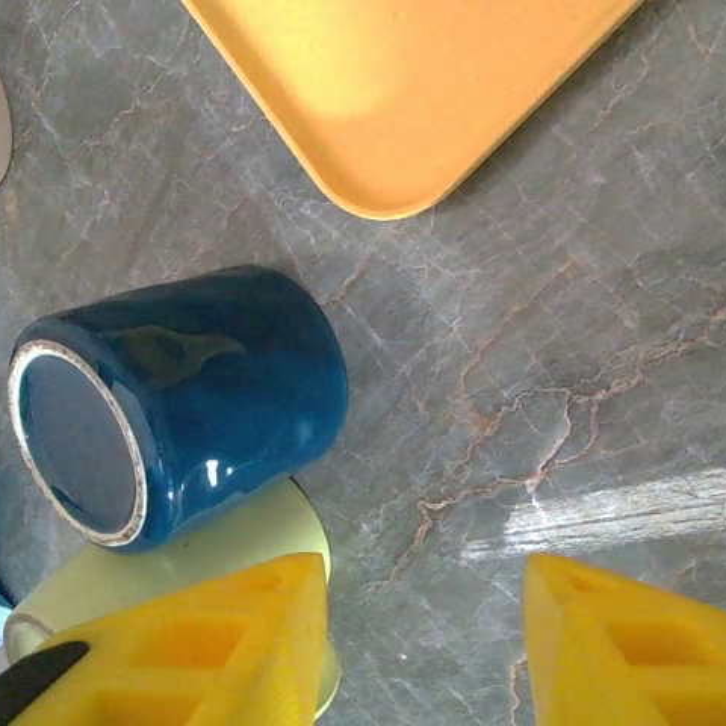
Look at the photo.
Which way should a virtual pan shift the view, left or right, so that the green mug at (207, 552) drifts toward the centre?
left

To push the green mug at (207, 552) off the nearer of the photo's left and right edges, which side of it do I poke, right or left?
right

